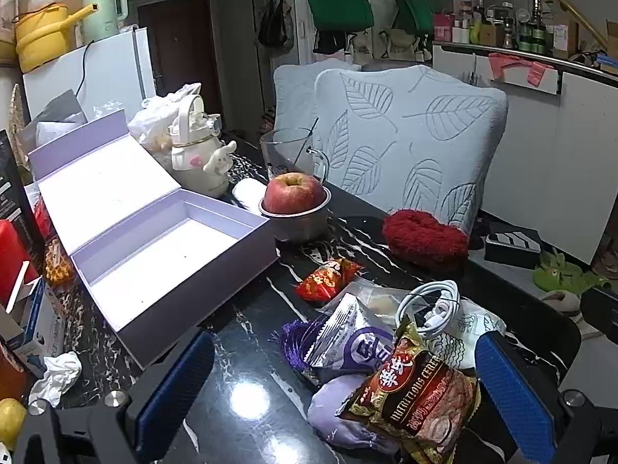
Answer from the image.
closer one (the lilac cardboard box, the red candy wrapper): The red candy wrapper
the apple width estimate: 7.5 centimeters
